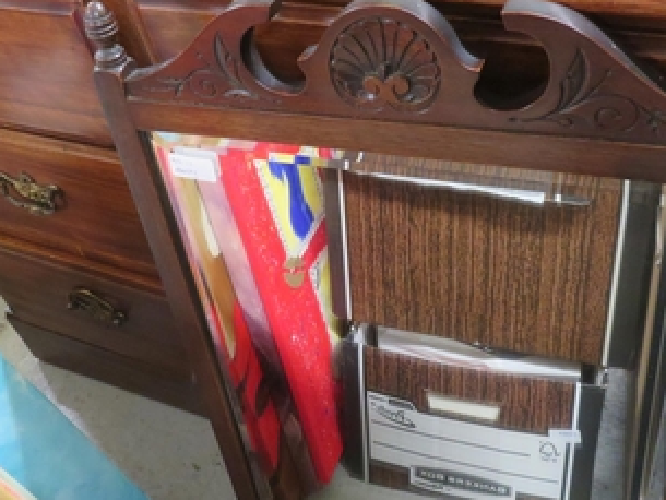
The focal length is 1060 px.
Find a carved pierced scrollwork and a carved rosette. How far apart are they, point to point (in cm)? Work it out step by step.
Carved pierced scrollwork: at (442, 77), depth ≈ 77.4 cm
Carved rosette: at (385, 66), depth ≈ 78.3 cm
Gap in the image plane ≈ 4.2 cm
Depth gap = 78.3 − 77.4 = 0.9 cm
Distance = √(gap in the image plane² + depth gap²) = √(4.2² + 0.9²) = 4.3 cm
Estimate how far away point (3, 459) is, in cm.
112.2
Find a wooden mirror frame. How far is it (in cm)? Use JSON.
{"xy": [450, 116], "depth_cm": 79.8}
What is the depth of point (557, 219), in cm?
99.9
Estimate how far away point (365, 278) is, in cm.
115.8
